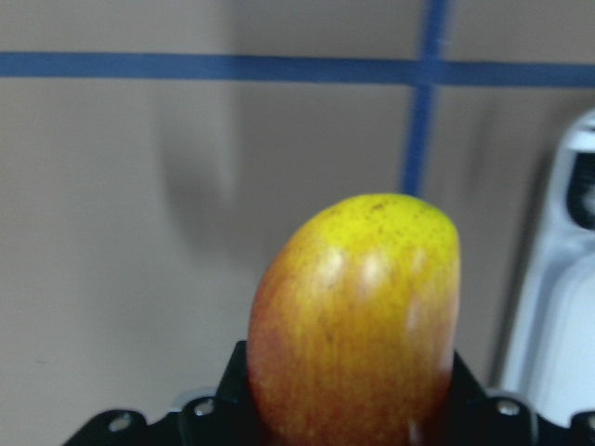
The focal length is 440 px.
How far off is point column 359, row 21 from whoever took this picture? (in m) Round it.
It's roughly 0.18 meters from the lens.
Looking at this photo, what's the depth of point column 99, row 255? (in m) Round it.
Maybe 0.21 meters.
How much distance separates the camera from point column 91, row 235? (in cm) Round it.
Close to 21 centimeters.
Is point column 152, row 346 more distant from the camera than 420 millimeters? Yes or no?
no
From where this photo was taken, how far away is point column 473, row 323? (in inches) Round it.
The camera is 9 inches from point column 473, row 323.
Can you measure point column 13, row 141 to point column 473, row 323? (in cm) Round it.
It's about 24 centimeters.
